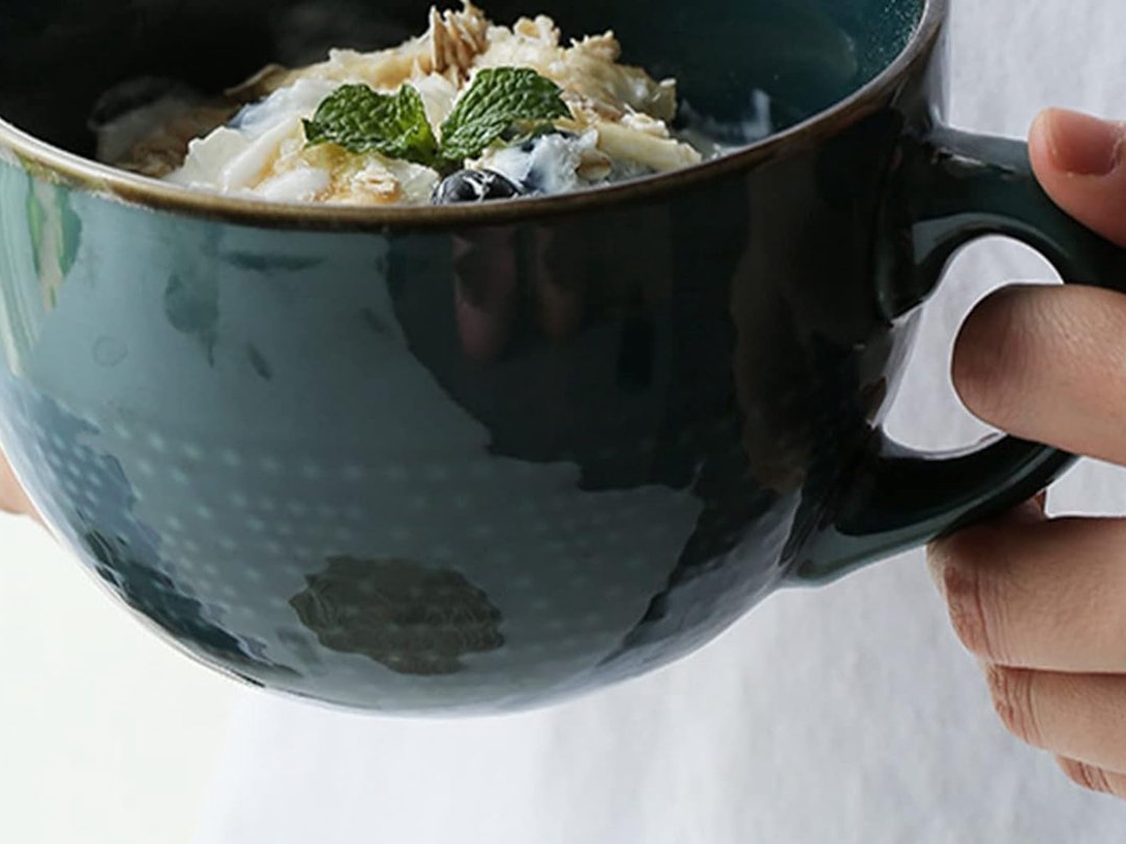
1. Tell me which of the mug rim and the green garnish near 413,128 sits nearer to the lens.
The mug rim, it seems.
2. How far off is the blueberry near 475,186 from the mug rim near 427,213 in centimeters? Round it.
6cm
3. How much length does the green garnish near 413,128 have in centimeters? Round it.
4cm or so.
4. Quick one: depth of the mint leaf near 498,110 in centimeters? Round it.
Maybe 42cm.
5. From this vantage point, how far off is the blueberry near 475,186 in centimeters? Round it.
It's 40cm away.
